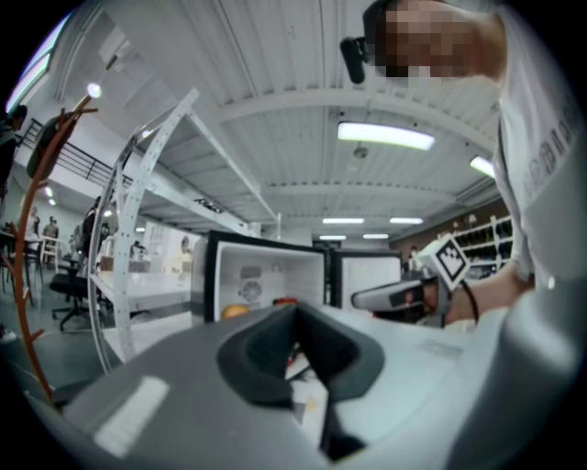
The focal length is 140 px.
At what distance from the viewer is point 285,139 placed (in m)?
1.739

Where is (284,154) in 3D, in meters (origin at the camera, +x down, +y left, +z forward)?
(-1.297, 0.162, 2.054)

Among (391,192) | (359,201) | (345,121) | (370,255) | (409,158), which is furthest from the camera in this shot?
(359,201)

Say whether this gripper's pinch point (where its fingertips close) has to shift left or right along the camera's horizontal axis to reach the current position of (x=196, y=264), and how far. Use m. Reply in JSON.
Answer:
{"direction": "left", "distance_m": 0.287}

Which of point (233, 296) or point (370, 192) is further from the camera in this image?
point (370, 192)

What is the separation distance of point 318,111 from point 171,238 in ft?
14.740

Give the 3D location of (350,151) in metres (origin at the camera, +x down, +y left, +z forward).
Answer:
(-1.301, -0.880, 1.897)

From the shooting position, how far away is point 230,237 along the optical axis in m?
0.283

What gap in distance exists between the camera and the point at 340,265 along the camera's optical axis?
48.3 cm

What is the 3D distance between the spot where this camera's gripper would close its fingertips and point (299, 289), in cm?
48.2

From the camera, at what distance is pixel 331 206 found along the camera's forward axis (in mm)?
3929

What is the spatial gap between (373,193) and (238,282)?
3233 mm

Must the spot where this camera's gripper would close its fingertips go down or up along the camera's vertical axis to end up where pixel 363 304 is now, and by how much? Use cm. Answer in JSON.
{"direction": "down", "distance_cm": 3.6}

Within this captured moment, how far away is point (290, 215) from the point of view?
4801 millimetres

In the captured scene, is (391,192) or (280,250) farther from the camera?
(391,192)

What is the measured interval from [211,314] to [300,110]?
1.950 m

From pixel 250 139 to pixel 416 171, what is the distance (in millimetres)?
3032

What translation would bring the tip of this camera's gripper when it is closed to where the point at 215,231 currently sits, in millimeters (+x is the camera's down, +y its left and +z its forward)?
(-59, 171, 150)

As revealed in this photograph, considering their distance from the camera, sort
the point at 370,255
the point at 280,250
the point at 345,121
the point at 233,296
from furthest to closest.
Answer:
1. the point at 345,121
2. the point at 370,255
3. the point at 233,296
4. the point at 280,250

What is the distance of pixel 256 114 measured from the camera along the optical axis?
1328 millimetres

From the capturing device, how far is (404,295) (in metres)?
0.141

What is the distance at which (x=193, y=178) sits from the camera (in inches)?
38.96

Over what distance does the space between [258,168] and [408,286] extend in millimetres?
2731

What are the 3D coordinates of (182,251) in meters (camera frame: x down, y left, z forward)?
(0.494, 3.162, 3.271)

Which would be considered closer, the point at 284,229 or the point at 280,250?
the point at 280,250

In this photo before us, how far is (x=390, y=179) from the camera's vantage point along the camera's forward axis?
2.441 m

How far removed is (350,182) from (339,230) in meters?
3.337
